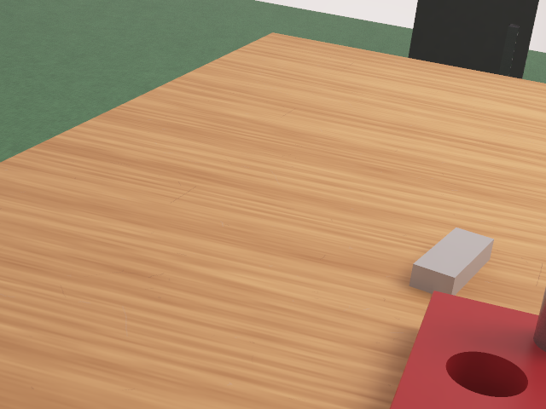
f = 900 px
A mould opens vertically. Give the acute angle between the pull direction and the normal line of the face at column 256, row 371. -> about 0°
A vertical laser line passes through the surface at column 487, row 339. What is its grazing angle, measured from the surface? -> about 90°
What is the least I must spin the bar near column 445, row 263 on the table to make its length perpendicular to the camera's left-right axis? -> about 29°
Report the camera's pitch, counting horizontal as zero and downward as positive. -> about 22°
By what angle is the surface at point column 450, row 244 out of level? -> about 0°
